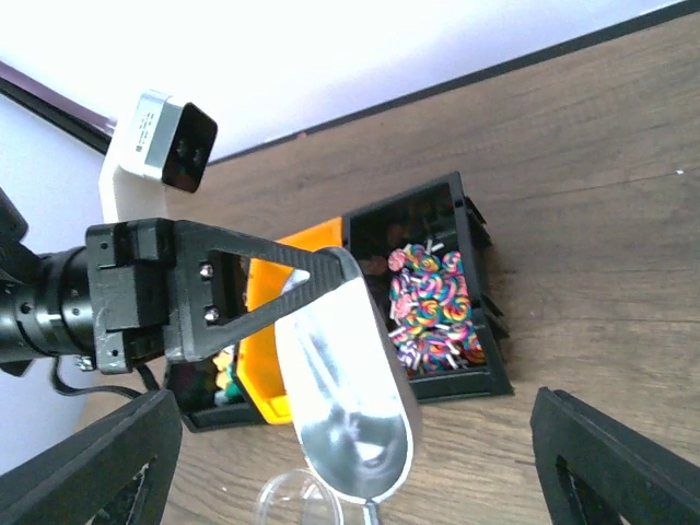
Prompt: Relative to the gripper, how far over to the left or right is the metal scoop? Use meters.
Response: 0.001 metres right

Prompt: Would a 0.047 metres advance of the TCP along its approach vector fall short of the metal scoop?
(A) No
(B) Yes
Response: (B) Yes

